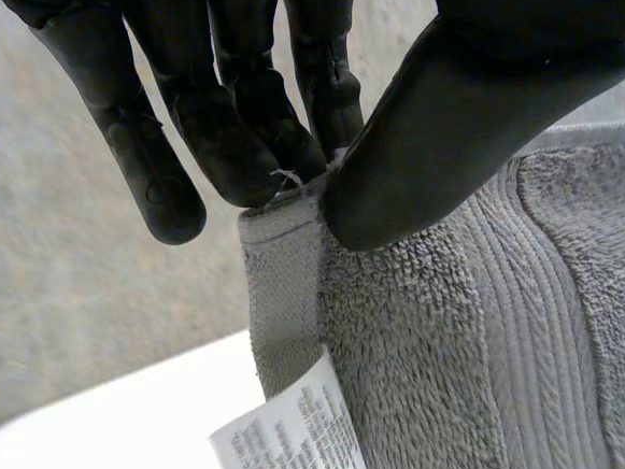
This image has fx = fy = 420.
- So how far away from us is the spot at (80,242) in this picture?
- Roughly 55.5 cm.
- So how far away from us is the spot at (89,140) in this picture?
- Roughly 55.4 cm.
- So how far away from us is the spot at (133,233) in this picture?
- Roughly 58.4 cm.
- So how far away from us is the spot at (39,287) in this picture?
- Roughly 53.7 cm.
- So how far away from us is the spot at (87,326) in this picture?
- Roughly 56.3 cm.
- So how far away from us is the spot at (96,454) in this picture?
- Roughly 40.8 cm.
